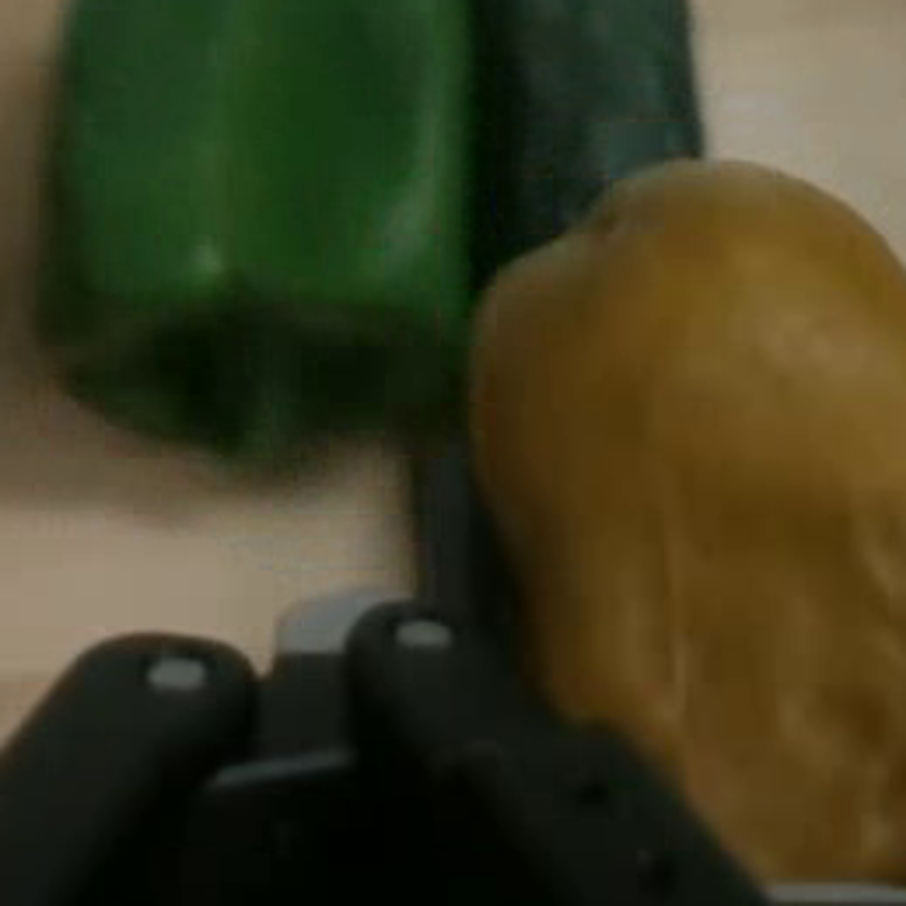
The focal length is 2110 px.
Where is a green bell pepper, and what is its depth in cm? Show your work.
Location: (257, 194)
Edges: (50, 162), (466, 162)
Size in the image = 466 - 50 = 416 px
True size ~ 6.0 cm
Distance from the camera = focal length * true size / size in the image = 2110 * 6.0 / 416 = 30.4 cm
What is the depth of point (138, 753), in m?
0.12
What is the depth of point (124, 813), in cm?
11.5
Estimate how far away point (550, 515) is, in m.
0.15
